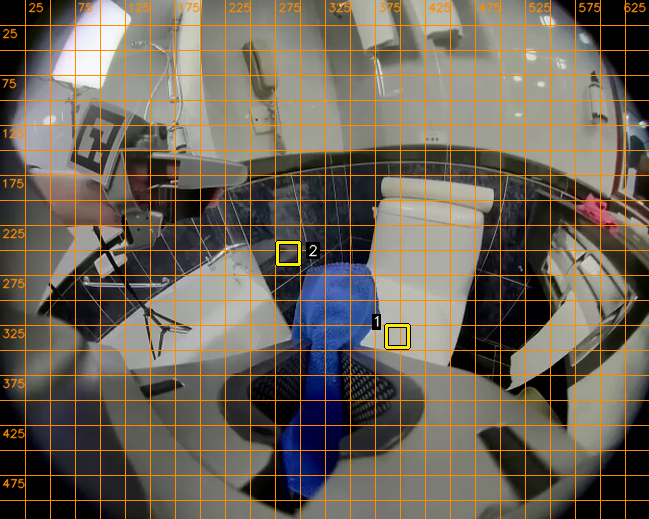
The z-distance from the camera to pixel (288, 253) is 59.6 cm.
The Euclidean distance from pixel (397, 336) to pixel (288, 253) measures 47.3 cm.
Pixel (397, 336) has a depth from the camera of 37.4 cm.
